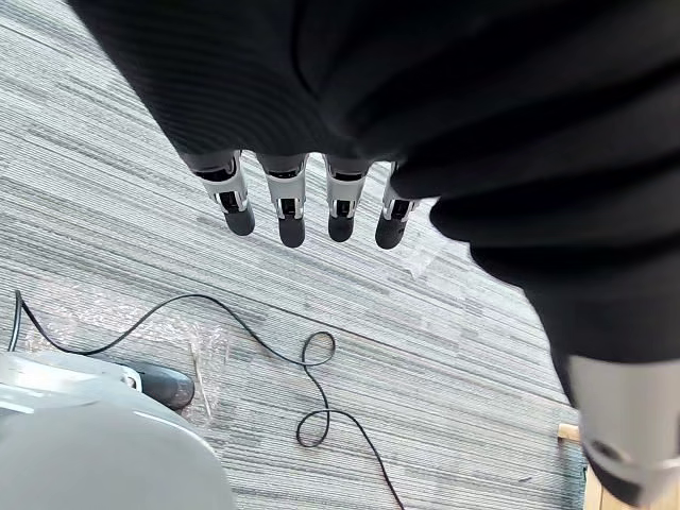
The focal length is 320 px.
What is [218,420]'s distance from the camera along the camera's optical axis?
565mm

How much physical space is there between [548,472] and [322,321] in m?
0.76

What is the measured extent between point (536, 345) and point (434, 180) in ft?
3.32

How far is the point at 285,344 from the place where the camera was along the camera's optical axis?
2.095 feet

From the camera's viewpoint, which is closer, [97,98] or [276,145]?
[276,145]

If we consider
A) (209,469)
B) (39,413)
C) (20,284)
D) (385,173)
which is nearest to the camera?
(39,413)

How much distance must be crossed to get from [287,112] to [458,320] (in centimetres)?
81.6

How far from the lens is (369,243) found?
747 millimetres

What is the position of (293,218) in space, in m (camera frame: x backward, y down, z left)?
(-0.176, -0.027, 0.030)

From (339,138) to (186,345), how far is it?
23.10 inches

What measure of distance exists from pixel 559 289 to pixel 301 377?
2.073 ft

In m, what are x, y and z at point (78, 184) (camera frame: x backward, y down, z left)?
(-0.540, -0.142, 0.458)

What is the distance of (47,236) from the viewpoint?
0.52 m

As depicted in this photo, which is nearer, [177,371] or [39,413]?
[39,413]

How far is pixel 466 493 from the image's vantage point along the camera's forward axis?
2.452 ft

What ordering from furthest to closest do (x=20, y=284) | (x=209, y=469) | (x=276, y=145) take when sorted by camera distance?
(x=20, y=284)
(x=209, y=469)
(x=276, y=145)

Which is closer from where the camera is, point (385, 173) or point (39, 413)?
point (39, 413)

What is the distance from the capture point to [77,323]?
51.4 cm

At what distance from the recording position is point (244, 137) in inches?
3.43

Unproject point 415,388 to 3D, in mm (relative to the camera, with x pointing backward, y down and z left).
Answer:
(-739, 279, -156)

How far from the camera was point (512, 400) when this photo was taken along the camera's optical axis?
84.5 centimetres

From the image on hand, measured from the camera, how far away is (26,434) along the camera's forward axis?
0.475 feet

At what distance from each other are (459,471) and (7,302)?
0.93m
